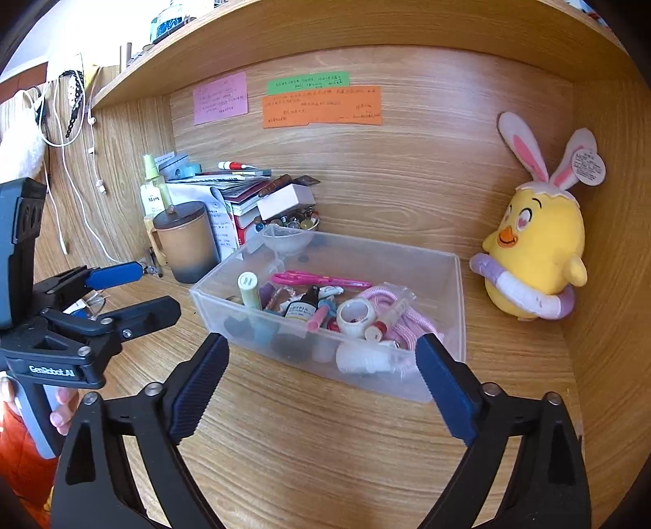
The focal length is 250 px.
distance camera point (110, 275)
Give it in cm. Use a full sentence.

Point (110, 275) lies at roughly 17 cm from the camera.

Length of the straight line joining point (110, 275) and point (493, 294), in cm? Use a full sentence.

Point (493, 294) lies at a distance from point (110, 275) of about 42 cm.

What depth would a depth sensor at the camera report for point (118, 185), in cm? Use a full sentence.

Point (118, 185) has a depth from the camera of 37 cm.

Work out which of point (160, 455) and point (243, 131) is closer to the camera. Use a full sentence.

Between point (160, 455) and point (243, 131), the lens is nearest to point (160, 455).

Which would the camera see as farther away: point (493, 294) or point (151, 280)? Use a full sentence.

Given point (493, 294) and point (151, 280), the farther one from the lens is point (151, 280).

